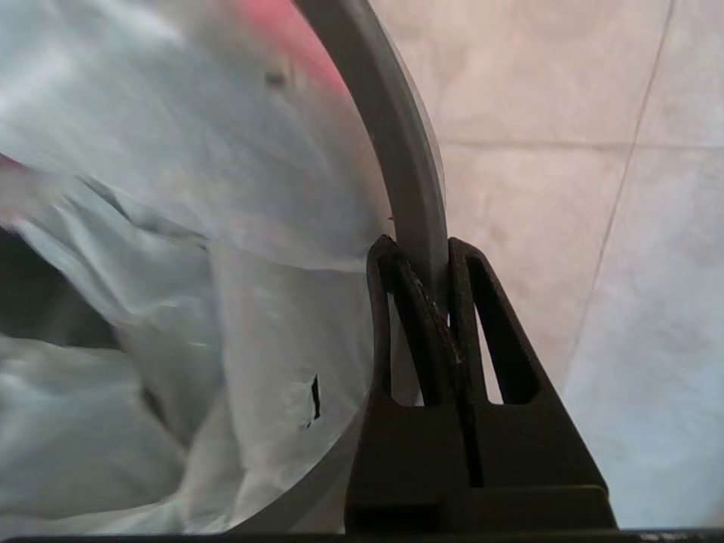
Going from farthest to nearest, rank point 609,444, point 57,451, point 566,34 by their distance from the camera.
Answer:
1. point 609,444
2. point 566,34
3. point 57,451

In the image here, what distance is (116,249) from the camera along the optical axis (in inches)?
9.04

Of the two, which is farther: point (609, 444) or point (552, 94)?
point (609, 444)

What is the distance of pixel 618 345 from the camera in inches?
21.25

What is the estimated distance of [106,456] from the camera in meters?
0.201

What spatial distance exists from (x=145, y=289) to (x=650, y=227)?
46.1cm

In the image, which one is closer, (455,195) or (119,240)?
(119,240)

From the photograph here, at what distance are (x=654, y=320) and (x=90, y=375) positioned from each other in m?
0.550

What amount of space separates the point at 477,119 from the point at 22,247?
1.048 ft

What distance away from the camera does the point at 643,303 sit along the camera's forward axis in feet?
1.688

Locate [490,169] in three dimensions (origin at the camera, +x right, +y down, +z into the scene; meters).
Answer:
(0.114, -0.090, 0.418)

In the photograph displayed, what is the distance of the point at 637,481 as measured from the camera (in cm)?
66.9

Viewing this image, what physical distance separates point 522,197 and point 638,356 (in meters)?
0.277

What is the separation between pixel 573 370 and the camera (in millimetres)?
549

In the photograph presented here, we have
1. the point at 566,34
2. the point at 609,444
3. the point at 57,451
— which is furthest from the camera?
the point at 609,444

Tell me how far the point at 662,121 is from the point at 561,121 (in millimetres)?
99

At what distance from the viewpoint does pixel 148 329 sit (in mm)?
227

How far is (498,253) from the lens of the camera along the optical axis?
0.460m

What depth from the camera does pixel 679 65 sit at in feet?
1.255

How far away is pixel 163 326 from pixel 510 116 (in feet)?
1.026

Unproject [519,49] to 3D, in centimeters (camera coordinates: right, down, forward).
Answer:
(12.3, -17.2, 36.5)

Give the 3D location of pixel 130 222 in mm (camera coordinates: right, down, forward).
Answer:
(-106, -22, 231)
